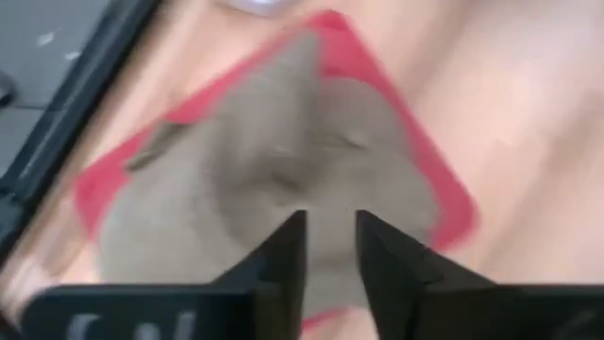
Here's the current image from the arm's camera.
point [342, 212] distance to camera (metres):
0.226
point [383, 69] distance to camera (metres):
0.282
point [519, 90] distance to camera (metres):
0.260
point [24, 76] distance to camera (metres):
0.345
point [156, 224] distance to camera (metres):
0.218
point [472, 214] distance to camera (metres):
0.259
